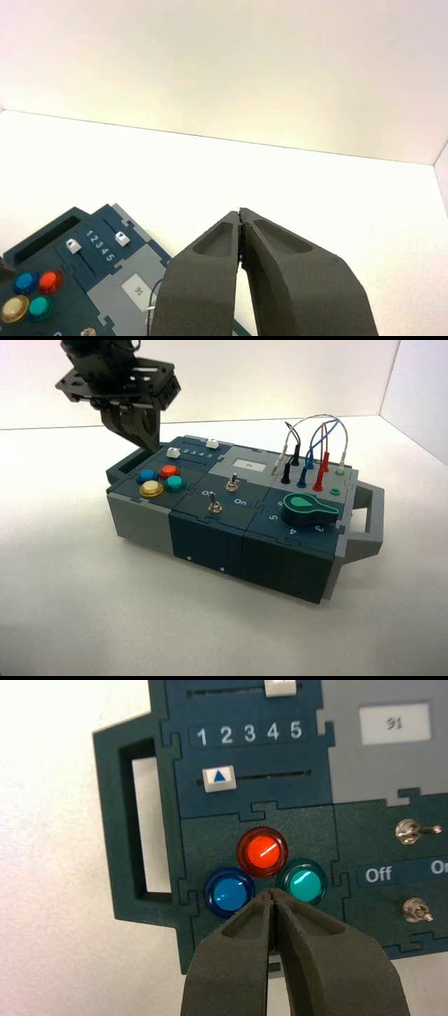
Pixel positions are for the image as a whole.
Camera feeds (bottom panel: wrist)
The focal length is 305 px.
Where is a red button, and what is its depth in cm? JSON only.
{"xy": [263, 852], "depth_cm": 19.1}
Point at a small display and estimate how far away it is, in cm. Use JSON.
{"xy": [395, 724], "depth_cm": 20.6}
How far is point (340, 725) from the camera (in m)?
0.202
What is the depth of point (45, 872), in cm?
27.0
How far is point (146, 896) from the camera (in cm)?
20.0
